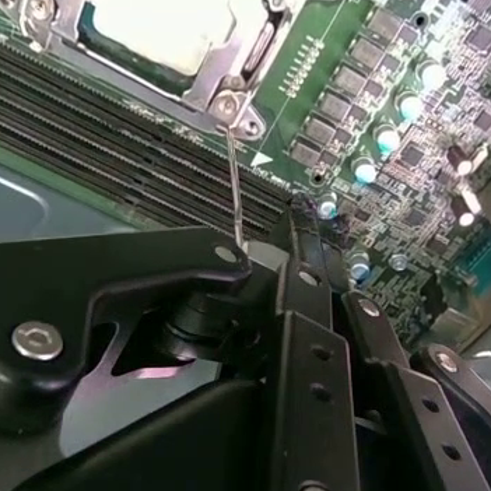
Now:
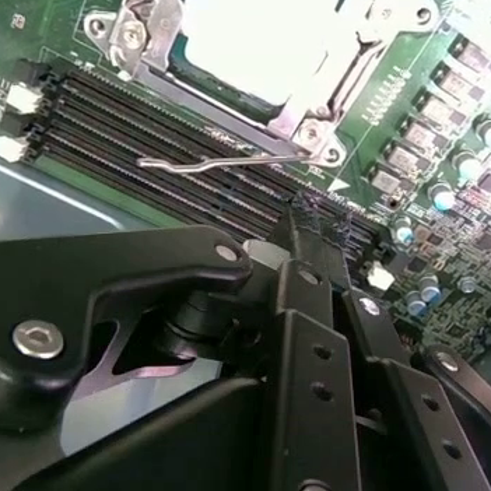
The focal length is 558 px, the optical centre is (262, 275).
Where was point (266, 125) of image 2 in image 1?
[181, 96]
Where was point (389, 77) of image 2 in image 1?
[303, 47]
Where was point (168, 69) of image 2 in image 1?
[79, 39]
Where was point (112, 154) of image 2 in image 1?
[30, 127]
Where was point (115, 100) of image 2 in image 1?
[29, 71]
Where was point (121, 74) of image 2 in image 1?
[32, 45]
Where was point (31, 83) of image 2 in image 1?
out of view
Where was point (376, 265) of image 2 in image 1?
hidden
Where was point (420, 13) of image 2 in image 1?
out of view
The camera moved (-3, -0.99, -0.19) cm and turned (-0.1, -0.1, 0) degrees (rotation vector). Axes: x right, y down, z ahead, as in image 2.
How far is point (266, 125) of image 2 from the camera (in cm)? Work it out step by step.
In image 1: (181, 96)
Lens distortion: small
With the camera's turn undone = (181, 96) rotated by (0.1, 0.1, 0) degrees = (182, 95)
Disparity in x = 182 - 266 = -84 px
Pixels from centre = 182 - 262 = -80 px
Depth = (focal length * move right - pixels from centre * move ahead) / disparity = (558 * (-3) - (-80) * (-0.19)) / (-84) = (-1674 - 15.2) / (-84) = -1689.2 / (-84) = 20.1 cm
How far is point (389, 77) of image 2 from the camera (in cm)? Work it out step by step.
In image 1: (303, 47)
Lens distortion: small
With the camera's turn undone = (303, 47) rotated by (0.1, 0.1, 0) degrees = (304, 46)
Disparity in x = 304 - 389 = -85 px
Pixels from centre = 304 - 262 = 42 px
Depth = (focal length * move right - pixels from centre * move ahead) / disparity = (558 * (-3) - 42 * (-0.19)) / (-85) = (-1674 - (-7.98)) / (-85) = -1666.02 / (-85) = 19.6 cm
